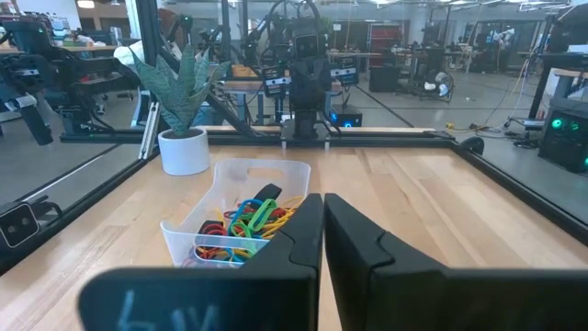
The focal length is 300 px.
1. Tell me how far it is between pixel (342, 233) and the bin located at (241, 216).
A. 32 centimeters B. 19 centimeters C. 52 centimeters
A
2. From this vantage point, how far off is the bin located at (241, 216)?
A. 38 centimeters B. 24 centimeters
A
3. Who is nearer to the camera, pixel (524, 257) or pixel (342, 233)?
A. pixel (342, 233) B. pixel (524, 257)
A
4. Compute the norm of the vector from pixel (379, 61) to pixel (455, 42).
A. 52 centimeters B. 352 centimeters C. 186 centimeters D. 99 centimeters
D
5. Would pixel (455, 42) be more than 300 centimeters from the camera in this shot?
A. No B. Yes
B
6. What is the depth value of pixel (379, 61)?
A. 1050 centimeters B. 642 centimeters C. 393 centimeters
C
